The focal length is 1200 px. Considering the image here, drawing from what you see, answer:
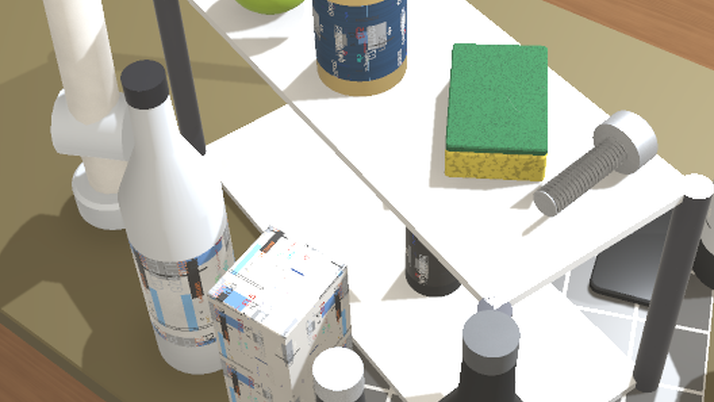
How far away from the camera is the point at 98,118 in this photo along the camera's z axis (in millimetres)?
1000

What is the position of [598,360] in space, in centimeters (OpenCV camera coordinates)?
(19.0, 12.6, 97.1)

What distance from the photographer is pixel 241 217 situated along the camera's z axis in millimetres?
1092

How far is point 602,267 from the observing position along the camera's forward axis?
1.031m

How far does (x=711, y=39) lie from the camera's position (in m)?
2.406

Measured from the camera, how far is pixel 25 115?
3.900 feet

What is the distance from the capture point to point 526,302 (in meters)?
1.010

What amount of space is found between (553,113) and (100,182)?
0.426 m

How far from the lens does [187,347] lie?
0.953 m

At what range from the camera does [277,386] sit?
32.34 inches

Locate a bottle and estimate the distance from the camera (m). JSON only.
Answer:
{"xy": [172, 224], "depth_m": 0.840}

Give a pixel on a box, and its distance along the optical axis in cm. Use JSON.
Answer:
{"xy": [277, 339], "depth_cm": 77.2}

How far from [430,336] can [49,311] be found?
32.9cm

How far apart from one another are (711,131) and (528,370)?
1.069 feet

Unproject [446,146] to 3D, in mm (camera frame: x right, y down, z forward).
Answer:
(58, -35, 782)
